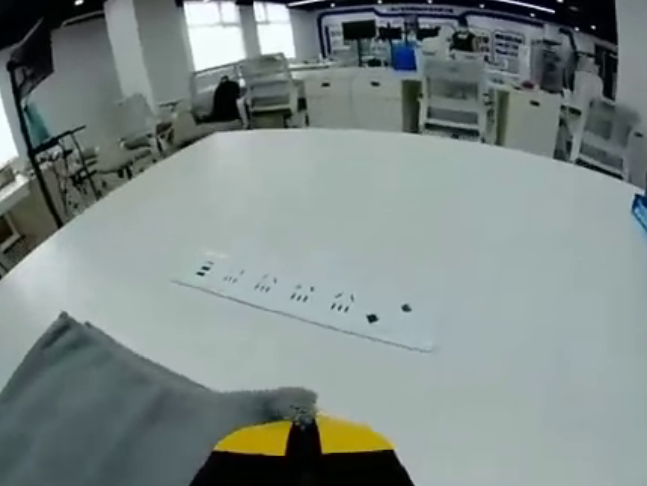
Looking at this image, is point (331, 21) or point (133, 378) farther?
point (331, 21)

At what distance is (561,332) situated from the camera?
0.23m

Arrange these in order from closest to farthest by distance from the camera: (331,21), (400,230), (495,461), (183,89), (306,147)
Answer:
1. (495,461)
2. (400,230)
3. (306,147)
4. (183,89)
5. (331,21)

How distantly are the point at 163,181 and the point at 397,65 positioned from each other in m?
2.90

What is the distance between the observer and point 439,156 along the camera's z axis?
601 mm

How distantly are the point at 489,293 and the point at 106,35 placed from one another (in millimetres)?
5607

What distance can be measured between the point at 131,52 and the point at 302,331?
4.61m

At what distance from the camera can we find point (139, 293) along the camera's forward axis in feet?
1.07

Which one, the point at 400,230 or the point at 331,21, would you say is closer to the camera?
the point at 400,230

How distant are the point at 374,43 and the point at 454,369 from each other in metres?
5.99

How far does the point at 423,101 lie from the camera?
2.14m

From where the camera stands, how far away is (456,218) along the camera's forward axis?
0.40m

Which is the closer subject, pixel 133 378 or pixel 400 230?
pixel 133 378

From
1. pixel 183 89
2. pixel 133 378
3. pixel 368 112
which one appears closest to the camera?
pixel 133 378

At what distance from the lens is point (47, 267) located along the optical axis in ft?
1.33

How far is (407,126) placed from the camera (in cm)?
240.8

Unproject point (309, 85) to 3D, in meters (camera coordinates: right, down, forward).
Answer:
(-0.086, -1.312, 2.427)

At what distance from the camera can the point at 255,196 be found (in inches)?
19.82

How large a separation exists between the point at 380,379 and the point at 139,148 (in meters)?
3.21

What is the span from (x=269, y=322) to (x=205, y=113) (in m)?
2.76

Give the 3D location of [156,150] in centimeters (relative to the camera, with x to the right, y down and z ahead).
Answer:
(-160.9, -95.6, 274.7)

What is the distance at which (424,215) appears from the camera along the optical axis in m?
0.41

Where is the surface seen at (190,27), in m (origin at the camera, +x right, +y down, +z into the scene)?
(-2.017, -3.595, 4.025)
